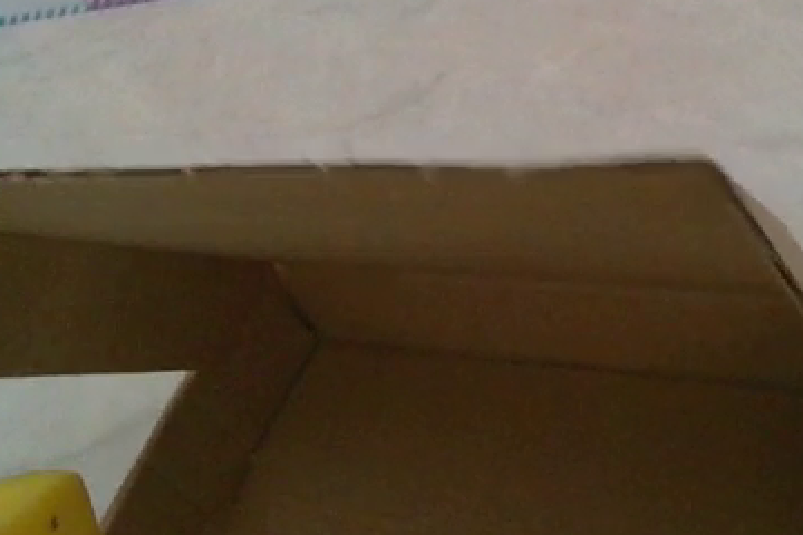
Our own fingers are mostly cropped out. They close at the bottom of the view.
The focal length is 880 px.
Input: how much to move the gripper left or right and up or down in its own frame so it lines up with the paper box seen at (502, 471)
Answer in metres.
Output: right 0.001 m and down 0.126 m
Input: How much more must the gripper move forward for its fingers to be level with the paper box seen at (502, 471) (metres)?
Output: approximately 0.135 m
